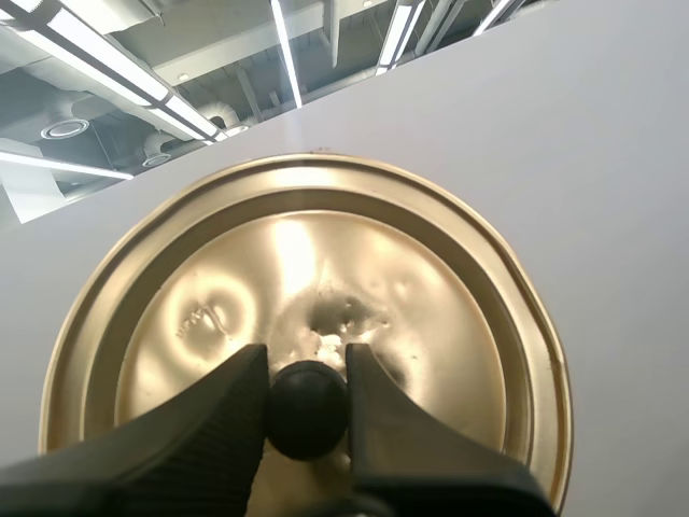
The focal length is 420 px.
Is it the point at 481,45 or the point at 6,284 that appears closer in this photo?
the point at 6,284

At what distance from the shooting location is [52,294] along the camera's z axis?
267mm

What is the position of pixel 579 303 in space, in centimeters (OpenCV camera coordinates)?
(14.5, 3.2, 26.3)

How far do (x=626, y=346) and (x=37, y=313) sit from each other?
367 millimetres

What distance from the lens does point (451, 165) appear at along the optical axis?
0.293m

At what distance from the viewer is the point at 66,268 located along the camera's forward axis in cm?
27.2

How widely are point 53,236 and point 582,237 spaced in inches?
13.88

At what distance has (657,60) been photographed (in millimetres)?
316

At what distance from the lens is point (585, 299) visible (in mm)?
264

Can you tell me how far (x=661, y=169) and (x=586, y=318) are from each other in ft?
0.407

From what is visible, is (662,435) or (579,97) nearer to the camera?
(662,435)

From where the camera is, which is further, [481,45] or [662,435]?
[481,45]

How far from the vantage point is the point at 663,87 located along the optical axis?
30.9 centimetres

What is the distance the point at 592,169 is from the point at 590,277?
0.079 metres

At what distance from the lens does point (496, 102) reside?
1.014 ft

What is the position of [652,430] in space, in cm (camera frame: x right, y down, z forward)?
(17.3, 10.1, 23.7)

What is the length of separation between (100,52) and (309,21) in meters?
0.700

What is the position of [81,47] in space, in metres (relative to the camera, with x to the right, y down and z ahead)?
(-0.381, -0.291, 0.589)

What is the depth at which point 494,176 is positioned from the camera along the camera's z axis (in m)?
0.292

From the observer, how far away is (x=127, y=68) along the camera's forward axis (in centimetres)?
67.2

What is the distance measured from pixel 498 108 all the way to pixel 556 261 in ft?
0.394
